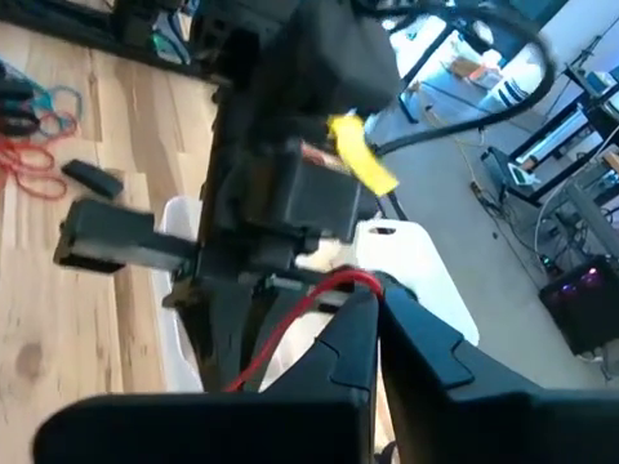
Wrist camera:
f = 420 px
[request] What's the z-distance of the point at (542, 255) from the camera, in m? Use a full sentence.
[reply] In this image, the depth of the point at (542, 255) is roughly 3.159 metres.
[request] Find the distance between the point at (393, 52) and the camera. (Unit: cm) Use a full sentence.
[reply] The point at (393, 52) has a depth from the camera of 22.1 centimetres.
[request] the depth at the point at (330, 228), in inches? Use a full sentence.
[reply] Along the camera's viewing axis, the point at (330, 228) is 7.6 inches out.
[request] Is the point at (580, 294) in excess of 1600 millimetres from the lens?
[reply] yes
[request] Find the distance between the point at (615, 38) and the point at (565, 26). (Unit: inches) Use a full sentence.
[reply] The actual distance between the point at (615, 38) and the point at (565, 26) is close to 25.8 inches.
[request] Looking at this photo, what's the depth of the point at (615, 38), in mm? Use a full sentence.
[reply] From where the picture was taken, the point at (615, 38) is about 4953 millimetres away.
